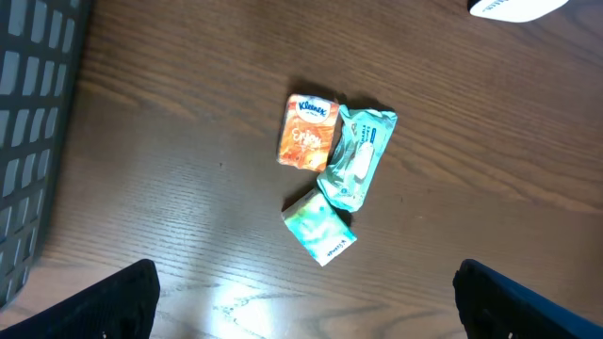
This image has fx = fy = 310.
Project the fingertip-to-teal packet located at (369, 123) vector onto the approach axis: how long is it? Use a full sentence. The fingertips would draw level with the teal packet located at (369, 123) after a forward move of 241 mm.
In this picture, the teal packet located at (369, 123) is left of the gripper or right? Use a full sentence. To grasp the teal packet located at (369, 123), the jaws have to slide right.
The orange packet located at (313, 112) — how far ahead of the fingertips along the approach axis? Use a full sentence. Measured along the approach axis, the fingertips are short of the orange packet located at (313, 112) by 234 mm.
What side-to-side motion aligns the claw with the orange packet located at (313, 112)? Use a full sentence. To line the gripper up with the orange packet located at (313, 112), it needs to move 9 mm to the right.
